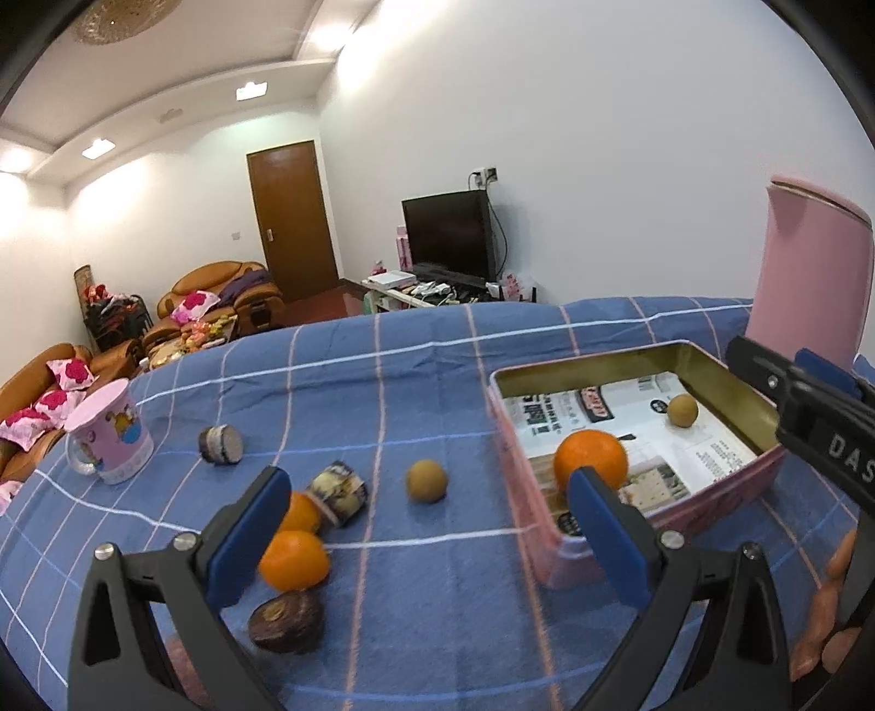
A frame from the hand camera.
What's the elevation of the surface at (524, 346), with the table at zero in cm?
3.8 centimeters.
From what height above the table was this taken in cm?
16.8 centimeters.
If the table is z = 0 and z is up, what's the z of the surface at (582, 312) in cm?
5.7 centimeters.
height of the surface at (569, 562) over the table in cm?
3.3 centimeters.
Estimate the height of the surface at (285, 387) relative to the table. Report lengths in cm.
2.6 centimeters.
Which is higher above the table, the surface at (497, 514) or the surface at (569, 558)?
The surface at (569, 558).
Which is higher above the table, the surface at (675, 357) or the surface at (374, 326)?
The surface at (374, 326).
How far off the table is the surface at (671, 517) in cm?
4.0 centimeters.
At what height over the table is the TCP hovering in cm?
7.5 centimeters.
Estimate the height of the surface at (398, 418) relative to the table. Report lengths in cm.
0.0 centimeters.
